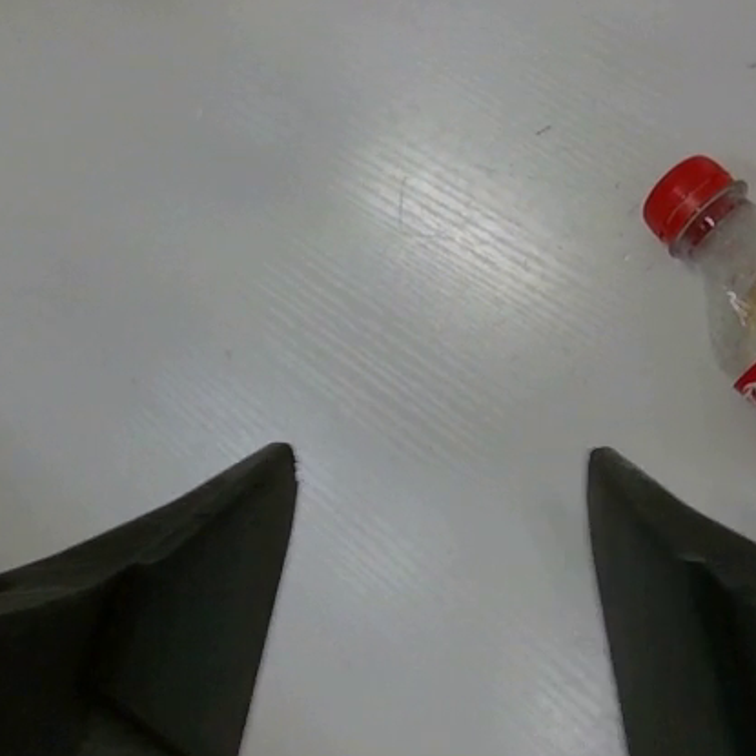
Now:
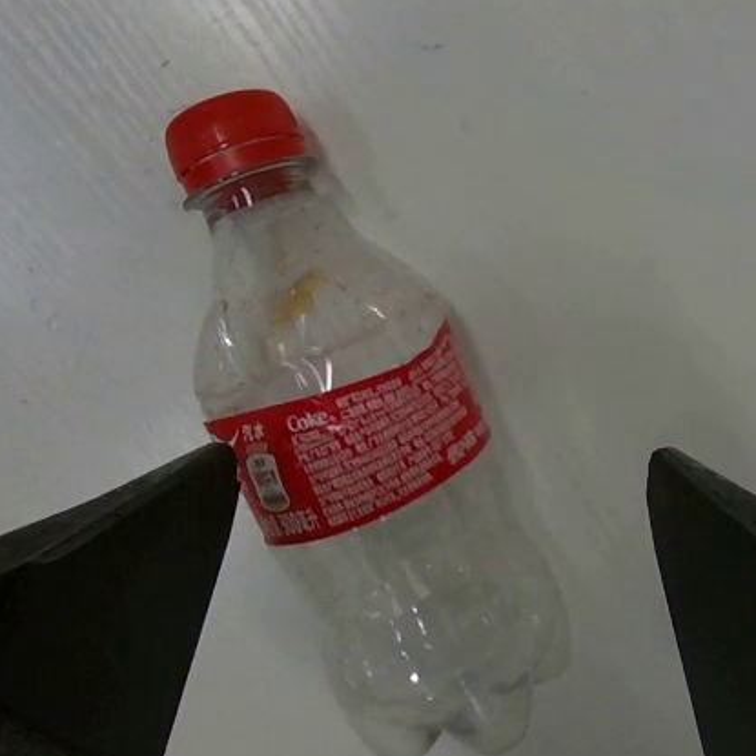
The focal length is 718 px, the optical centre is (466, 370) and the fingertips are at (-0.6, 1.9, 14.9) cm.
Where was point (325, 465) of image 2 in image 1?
out of view
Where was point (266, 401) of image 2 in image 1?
out of view
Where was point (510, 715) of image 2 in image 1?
out of view
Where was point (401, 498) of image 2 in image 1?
out of view
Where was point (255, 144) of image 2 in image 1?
[703, 187]
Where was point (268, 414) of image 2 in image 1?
out of view
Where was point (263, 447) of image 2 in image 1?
out of view
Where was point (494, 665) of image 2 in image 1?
out of view
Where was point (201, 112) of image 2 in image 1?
[663, 184]
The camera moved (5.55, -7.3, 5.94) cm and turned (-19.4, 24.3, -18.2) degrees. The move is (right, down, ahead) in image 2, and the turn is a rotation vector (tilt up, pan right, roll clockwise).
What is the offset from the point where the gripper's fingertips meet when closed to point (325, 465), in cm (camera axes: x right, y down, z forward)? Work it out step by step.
Match in image 1: out of view, so can't triangulate
Estimated depth ~ 14.5 cm
Right of the camera = (x - centre x) * depth / focal length = (325 - 466) * 14.5 / 718 = -2.8 cm
Down from the camera = (y - centre y) * depth / focal length = (465 - 370) * 14.5 / 718 = 1.9 cm
Offset = (right, down, depth) - fingertips = (-2.8, 1.9, 14.5) - (-0.6, 1.9, 14.9) = (-2.2, 0.0, -0.4) cm
Between the fingers? maybe
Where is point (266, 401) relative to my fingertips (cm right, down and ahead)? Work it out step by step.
Match in image 1: out of view, so can't triangulate
Estimated depth ~ 14.9 cm
Right of the camera = (x - centre x) * depth / focal length = (266 - 466) * 14.9 / 718 = -4.2 cm
Down from the camera = (y - centre y) * depth / focal length = (401 - 370) * 14.9 / 718 = 0.6 cm
Offset = (right, down, depth) - fingertips = (-4.2, 0.6, 14.9) - (-0.6, 1.9, 14.9) = (-3.6, -1.3, 0.0) cm
Between the fingers? maybe
